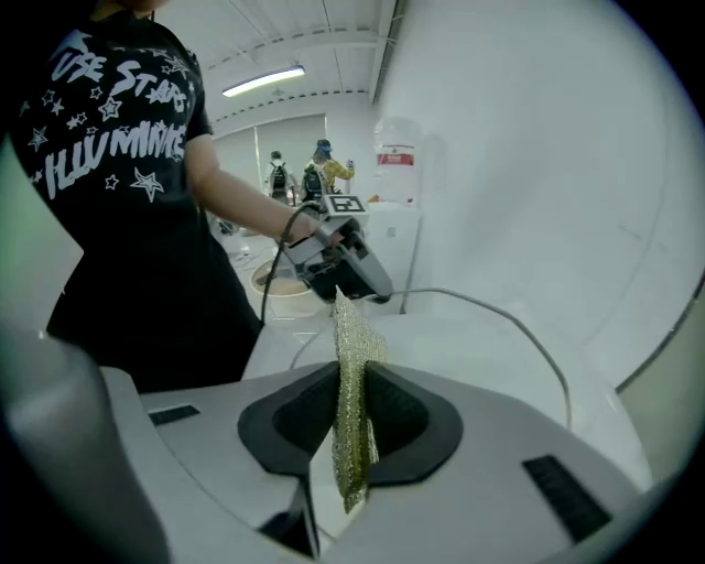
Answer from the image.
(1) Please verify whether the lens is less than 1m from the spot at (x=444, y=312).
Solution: Yep
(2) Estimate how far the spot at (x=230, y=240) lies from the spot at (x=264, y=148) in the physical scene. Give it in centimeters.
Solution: Approx. 247.1cm
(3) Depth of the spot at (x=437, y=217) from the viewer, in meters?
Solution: Approx. 0.722m
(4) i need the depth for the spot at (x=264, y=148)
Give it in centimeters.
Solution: Approx. 309.2cm
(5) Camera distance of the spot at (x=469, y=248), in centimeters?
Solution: Approx. 49.5cm
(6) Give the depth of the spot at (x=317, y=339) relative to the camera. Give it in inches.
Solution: Approx. 8.7in
